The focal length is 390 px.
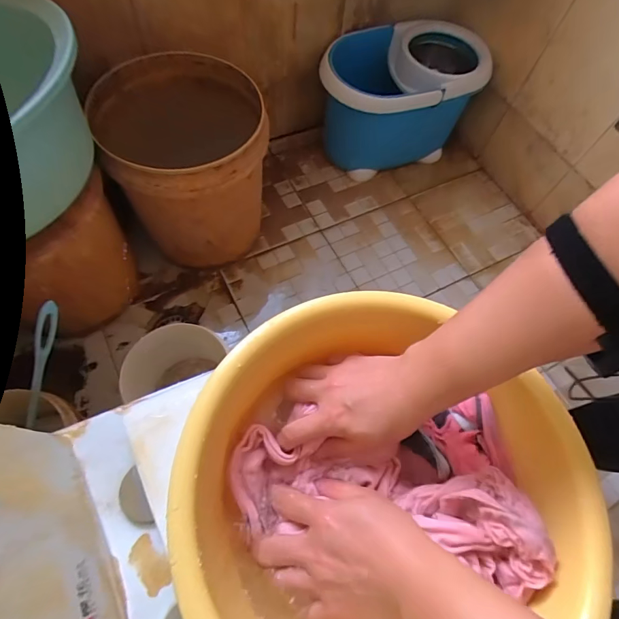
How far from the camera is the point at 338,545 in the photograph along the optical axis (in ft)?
1.03

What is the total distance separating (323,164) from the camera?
46.76 inches

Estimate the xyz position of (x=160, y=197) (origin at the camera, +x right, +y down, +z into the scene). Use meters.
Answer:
(-0.272, -0.204, 0.720)

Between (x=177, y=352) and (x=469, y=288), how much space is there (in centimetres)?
76.6

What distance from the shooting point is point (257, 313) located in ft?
3.16

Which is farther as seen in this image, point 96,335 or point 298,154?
point 298,154

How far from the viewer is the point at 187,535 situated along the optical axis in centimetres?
28.7

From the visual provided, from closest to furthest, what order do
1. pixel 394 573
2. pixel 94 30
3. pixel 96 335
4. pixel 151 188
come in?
pixel 394 573 → pixel 151 188 → pixel 94 30 → pixel 96 335

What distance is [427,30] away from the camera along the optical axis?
106.1 cm

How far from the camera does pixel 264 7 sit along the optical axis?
0.84 meters

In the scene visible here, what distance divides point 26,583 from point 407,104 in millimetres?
1058

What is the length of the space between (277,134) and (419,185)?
1.506ft

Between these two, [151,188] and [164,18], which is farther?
[164,18]

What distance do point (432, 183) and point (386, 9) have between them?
0.47 metres

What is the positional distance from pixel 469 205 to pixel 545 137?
0.820 feet

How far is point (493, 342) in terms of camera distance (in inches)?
11.52

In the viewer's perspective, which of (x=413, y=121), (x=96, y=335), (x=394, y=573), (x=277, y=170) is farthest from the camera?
(x=277, y=170)

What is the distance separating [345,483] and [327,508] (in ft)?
0.14

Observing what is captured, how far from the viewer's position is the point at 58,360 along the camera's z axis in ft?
2.78

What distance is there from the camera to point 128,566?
16.46 inches

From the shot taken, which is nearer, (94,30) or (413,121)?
(94,30)

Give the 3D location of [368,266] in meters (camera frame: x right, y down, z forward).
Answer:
(0.159, -0.115, 1.067)

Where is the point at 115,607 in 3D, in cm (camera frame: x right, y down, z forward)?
(-19.0, 29.2, 38.7)
